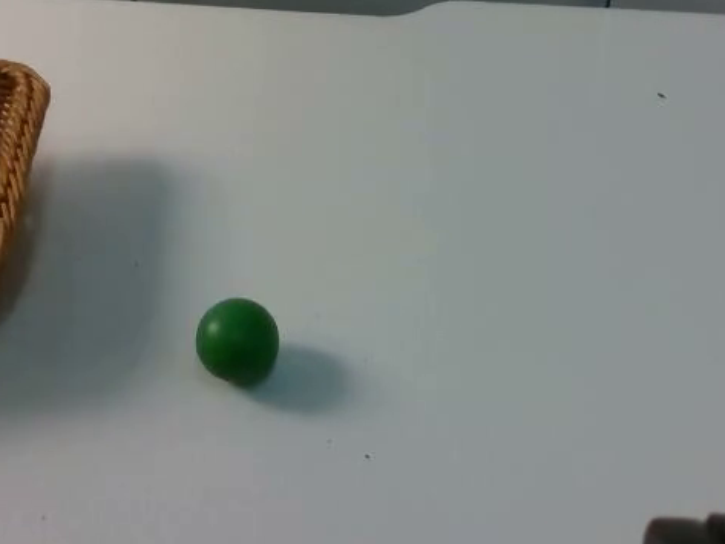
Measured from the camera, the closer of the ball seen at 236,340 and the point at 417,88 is the ball seen at 236,340.
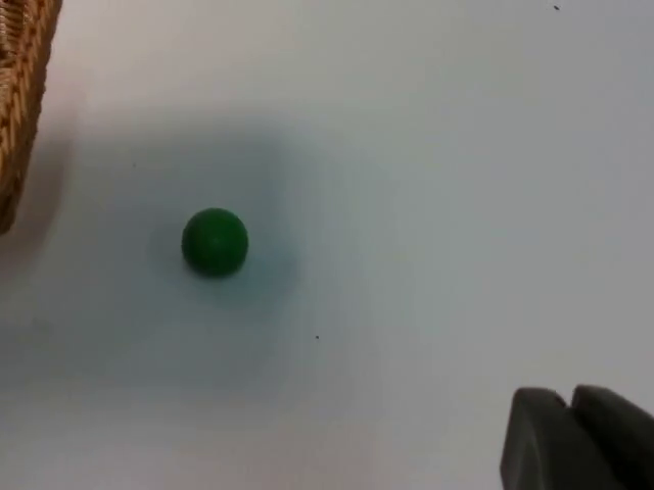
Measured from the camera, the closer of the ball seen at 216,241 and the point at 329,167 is the ball seen at 216,241.
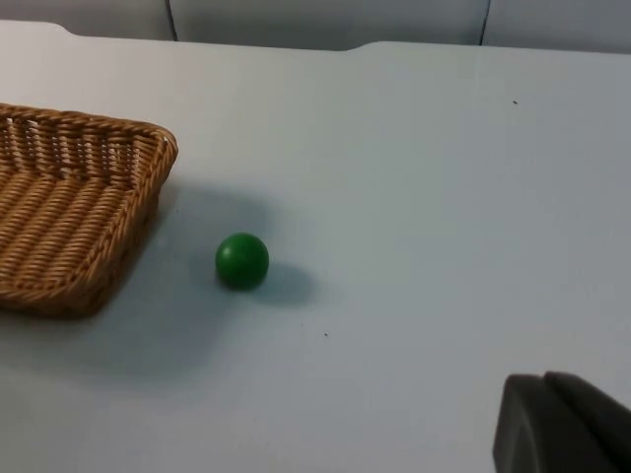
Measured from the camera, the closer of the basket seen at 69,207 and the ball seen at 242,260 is the ball.
